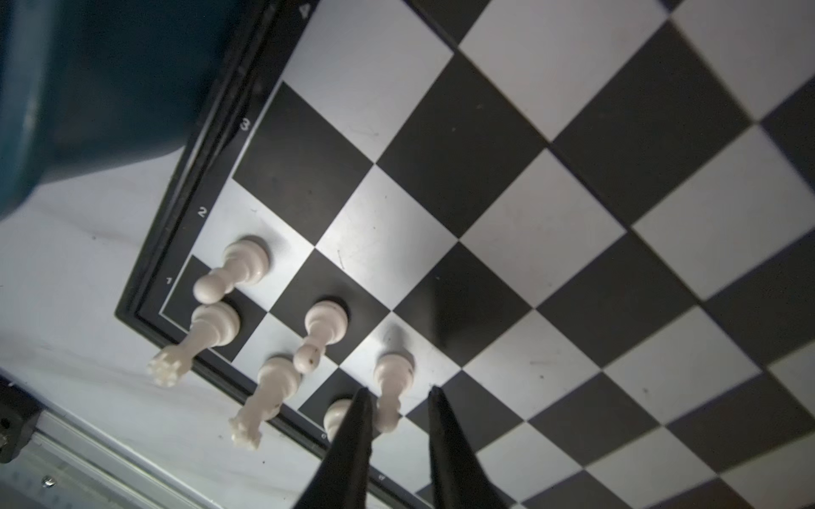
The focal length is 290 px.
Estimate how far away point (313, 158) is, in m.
0.09
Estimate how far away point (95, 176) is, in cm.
12.7
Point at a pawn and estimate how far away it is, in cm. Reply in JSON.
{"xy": [394, 368], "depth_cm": 10.9}
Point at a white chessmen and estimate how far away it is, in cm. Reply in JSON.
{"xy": [327, 319], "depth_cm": 10.4}
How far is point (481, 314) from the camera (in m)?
0.10
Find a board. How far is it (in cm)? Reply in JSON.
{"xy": [533, 177], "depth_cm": 8.5}
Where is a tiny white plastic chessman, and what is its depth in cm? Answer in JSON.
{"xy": [216, 322], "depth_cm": 11.0}
